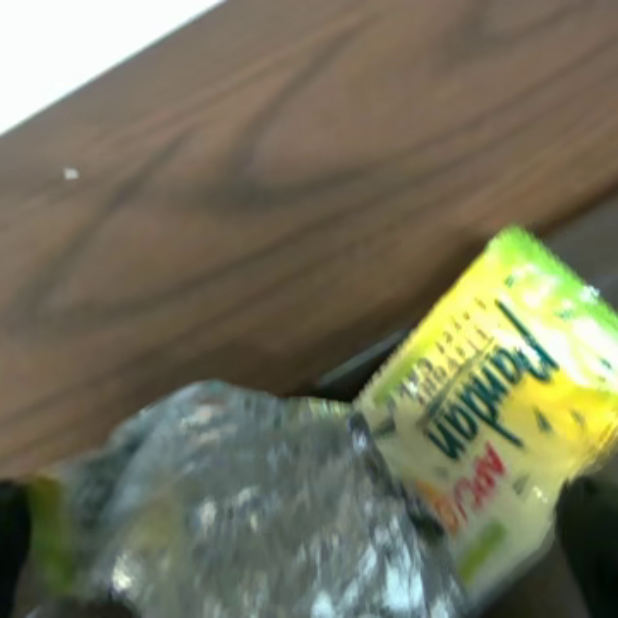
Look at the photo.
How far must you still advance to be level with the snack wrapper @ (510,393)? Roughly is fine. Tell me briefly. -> The along-axis distance from the fingertips to the snack wrapper @ (510,393) works out to 5 centimetres.
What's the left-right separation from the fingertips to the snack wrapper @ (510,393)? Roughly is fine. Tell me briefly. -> To be in line with the snack wrapper @ (510,393), the fingertips should slide 6 centimetres right.
